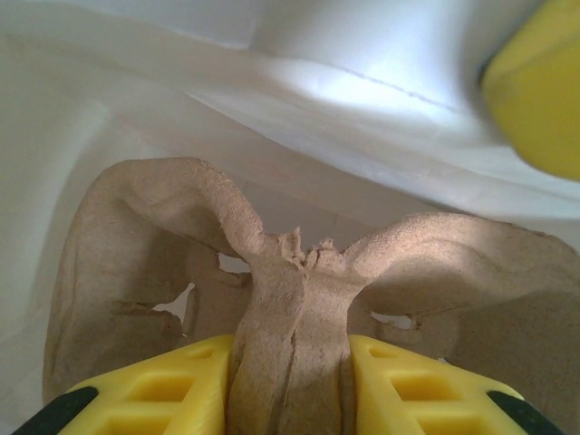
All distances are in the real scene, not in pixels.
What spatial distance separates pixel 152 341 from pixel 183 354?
0.05 metres

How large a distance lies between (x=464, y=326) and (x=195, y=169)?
0.10 meters

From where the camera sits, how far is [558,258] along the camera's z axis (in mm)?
93

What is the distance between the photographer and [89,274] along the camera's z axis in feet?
0.36

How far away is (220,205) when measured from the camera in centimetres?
7.9

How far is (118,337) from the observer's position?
0.386 feet

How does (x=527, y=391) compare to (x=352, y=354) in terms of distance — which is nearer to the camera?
(x=352, y=354)

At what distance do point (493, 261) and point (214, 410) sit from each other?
75mm

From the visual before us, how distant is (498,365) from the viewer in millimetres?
117

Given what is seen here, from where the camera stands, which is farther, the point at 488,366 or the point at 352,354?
the point at 488,366

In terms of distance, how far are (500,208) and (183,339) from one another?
0.11m

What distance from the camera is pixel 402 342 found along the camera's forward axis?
12.0cm

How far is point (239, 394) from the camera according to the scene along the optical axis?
0.232ft

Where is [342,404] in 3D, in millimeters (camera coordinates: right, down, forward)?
(11, 38, 72)

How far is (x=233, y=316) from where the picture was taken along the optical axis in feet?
0.38

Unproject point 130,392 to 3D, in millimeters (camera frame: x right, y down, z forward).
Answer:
(-28, 31, 64)

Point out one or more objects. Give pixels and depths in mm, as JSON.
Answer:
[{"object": "brown pulp cup carrier", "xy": [290, 299], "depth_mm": 74}]
